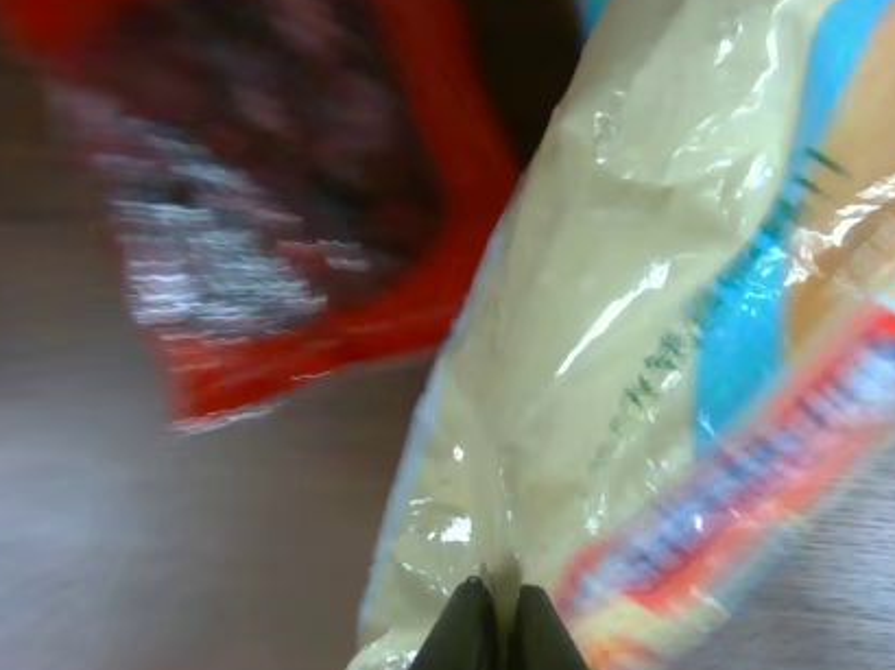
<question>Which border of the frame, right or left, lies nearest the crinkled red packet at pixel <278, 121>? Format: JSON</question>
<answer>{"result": "left"}</answer>
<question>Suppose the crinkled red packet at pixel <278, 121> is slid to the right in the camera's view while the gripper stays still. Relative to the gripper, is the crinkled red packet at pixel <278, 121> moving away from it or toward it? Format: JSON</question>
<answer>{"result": "toward it"}</answer>
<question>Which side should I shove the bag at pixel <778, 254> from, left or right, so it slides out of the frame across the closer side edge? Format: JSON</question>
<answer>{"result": "left"}</answer>
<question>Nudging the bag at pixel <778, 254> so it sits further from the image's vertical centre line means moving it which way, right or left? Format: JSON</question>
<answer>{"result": "right"}</answer>
